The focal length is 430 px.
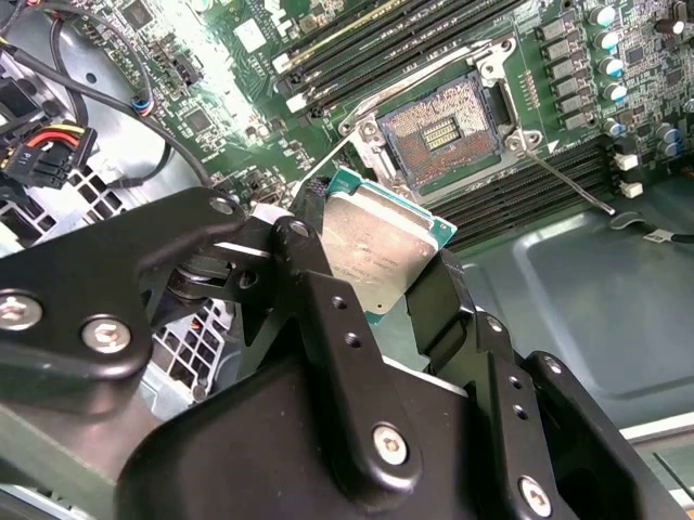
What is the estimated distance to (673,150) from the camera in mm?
243

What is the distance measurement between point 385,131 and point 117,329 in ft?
0.673

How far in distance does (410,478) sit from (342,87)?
211 millimetres

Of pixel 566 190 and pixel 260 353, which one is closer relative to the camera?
pixel 260 353

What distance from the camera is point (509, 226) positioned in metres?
0.283

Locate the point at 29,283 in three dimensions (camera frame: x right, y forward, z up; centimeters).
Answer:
(-4.9, 6.6, -0.4)

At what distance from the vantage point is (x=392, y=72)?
22.8 cm

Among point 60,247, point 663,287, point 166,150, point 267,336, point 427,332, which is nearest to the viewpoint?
point 60,247

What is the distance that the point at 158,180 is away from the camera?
11.21 inches

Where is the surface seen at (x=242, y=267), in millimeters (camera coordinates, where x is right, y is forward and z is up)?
(-27, 112, -3)

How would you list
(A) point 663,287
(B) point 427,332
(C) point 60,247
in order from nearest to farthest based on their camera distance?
(C) point 60,247
(B) point 427,332
(A) point 663,287

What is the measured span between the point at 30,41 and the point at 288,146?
14.2 cm

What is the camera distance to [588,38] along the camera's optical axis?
217 millimetres

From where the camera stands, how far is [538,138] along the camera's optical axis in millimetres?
248

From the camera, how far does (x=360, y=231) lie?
14.4cm

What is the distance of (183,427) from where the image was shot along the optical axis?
2.42 inches

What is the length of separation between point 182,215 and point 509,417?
8.2 cm

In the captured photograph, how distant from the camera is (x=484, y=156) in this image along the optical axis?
254mm

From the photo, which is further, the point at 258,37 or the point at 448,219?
the point at 448,219

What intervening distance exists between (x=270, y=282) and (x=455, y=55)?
17.3cm

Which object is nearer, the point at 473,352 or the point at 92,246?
the point at 92,246

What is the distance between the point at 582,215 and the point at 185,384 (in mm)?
279

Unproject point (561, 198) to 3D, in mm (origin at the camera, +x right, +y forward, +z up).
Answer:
(136, 270, 37)
